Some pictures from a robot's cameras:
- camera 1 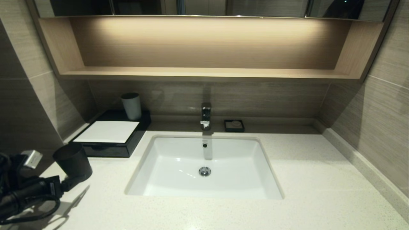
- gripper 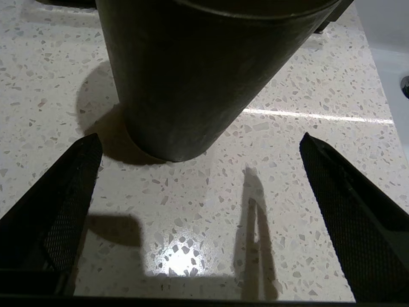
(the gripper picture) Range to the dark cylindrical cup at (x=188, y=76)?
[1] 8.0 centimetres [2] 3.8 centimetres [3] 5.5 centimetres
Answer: 1
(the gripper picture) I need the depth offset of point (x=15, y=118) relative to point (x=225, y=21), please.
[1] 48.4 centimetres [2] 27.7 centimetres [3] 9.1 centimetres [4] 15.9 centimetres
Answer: 3
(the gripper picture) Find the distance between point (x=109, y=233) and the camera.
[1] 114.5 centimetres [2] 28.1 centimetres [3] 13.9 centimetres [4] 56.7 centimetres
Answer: 3
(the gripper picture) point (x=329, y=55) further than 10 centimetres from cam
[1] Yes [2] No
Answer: 1
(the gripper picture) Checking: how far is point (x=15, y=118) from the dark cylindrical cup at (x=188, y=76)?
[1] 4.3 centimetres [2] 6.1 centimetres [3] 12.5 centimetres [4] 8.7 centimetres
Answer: 3
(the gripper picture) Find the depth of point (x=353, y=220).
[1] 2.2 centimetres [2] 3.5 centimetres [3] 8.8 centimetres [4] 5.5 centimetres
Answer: 3
